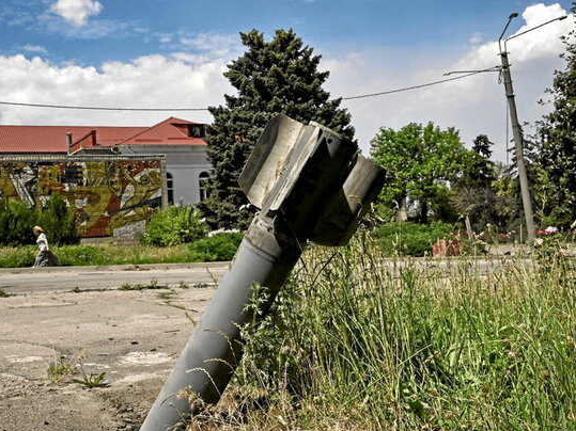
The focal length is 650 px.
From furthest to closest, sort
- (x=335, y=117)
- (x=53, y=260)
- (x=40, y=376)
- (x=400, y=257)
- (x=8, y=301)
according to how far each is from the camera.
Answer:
(x=335, y=117), (x=53, y=260), (x=8, y=301), (x=40, y=376), (x=400, y=257)

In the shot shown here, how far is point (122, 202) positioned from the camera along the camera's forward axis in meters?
28.9

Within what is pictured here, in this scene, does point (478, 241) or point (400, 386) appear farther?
point (478, 241)

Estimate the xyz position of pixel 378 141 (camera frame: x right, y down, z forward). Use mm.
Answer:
(7854, -6452, 56830)

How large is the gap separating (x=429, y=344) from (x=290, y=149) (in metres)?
1.27

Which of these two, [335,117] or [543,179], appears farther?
[335,117]

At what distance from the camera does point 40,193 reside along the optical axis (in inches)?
1082

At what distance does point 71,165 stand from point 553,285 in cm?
2679

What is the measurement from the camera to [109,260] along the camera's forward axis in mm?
18087

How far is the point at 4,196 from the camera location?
26551 millimetres

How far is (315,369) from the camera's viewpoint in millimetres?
3440

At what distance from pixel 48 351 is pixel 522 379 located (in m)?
4.28

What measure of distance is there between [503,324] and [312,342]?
105 cm

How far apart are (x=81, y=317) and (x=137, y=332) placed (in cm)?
147

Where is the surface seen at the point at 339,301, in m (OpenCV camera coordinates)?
(0.28, 0.47, 3.59)

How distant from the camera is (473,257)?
4249 millimetres

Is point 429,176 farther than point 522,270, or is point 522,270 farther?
point 429,176

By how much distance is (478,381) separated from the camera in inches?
111

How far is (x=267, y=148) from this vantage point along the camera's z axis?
10.7 feet

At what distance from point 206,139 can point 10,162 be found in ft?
32.8

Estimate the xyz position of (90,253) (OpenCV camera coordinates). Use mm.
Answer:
(-5827, 1117, 18745)

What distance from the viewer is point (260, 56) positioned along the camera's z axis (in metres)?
32.2

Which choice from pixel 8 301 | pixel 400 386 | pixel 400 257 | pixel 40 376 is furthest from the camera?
pixel 8 301
